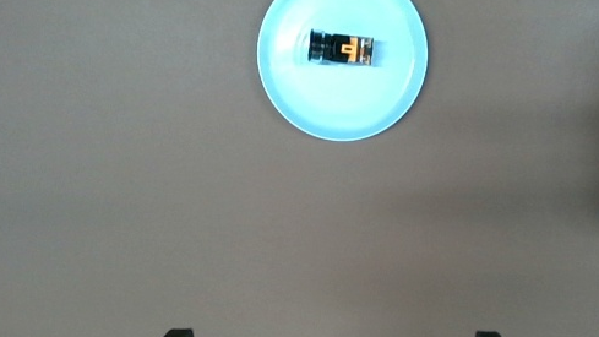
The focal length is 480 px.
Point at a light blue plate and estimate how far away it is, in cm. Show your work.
Location: (337, 102)
Edge pixels: (257, 53), (426, 53)
Size in pixels = 426 - 257 = 169 px
Physical size ≈ 18.4 cm
Depth = focal length × physical size / size in pixels = 480 × 18.4 / 169 = 52.3 cm
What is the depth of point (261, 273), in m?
0.589
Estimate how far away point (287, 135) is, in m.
0.551
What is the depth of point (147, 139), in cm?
55.2
